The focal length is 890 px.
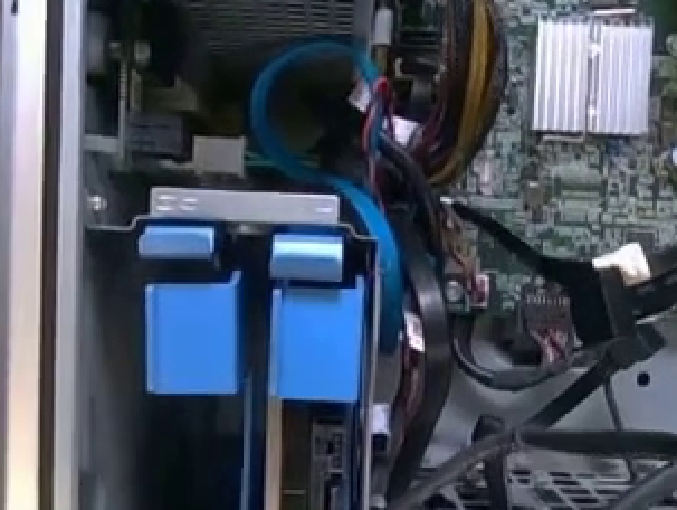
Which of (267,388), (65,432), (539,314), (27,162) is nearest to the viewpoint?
(65,432)

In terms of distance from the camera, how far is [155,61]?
0.766 ft

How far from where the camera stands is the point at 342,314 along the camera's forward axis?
0.673 feet

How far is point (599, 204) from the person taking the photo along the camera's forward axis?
1.118 feet

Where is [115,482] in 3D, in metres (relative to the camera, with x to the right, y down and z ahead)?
(-0.063, 0.064, 0.245)

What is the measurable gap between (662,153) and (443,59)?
116 millimetres

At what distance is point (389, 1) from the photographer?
34.0 centimetres

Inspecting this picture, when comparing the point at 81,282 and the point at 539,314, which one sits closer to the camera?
the point at 81,282

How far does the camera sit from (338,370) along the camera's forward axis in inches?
8.07

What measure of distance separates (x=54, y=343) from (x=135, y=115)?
6.2cm

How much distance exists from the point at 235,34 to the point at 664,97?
174mm

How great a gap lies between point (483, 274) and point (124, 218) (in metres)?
0.163

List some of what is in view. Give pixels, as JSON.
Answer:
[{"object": "black disk wire", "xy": [597, 444]}, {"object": "blue cable", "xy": [309, 77]}]

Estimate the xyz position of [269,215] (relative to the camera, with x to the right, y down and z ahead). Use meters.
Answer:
(-0.016, -0.009, 0.207)

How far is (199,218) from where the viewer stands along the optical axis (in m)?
0.207

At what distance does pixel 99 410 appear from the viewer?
22.7 cm

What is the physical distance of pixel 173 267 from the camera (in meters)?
0.209

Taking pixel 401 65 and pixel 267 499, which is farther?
pixel 401 65
